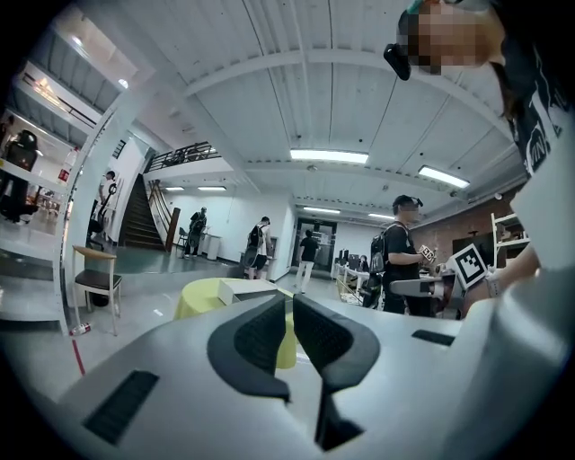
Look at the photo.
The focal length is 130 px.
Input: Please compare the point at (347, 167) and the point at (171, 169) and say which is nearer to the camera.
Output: The point at (347, 167)
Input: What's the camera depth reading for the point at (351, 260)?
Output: 3.38 meters
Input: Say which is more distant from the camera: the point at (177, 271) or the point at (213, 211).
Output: The point at (213, 211)
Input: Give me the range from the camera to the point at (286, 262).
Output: 4.87 meters
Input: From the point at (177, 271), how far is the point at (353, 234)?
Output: 5.55 meters
